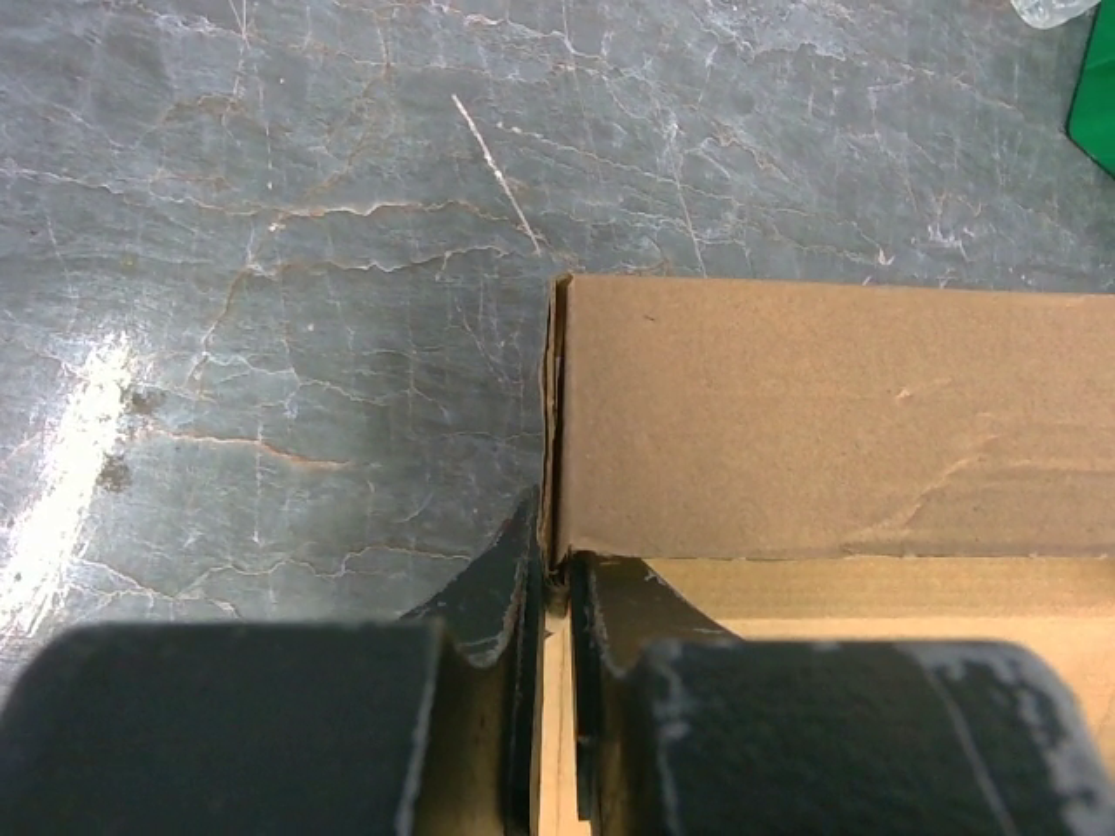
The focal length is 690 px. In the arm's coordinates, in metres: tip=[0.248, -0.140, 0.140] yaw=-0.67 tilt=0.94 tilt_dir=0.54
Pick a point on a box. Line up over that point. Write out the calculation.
Box: at (838, 462)
Where the gripper would land: (557, 508)
Error right in the image ≈ 0.017 m
Error up in the image ≈ 0.014 m
Image right, in the arm's axes = (cos(yaw), sin(yaw)) = (cos(-0.67), sin(-0.67)) = (0.784, -0.621)
Image up, in the arm's axes = (-sin(yaw), cos(yaw)) = (0.621, 0.784)
Move = error right · image right + error up · image up = 0.017 · (0.784, -0.621) + 0.014 · (0.621, 0.784) = (0.022, 0.000) m
New position = tip + move = (0.248, -0.140) + (0.022, 0.000) = (0.270, -0.140) m
Distance to move = √(0.022² + 0.000²) = 0.022 m
Lined up already (within 0.02 m)? 0.022 ≥ 0.02, so no
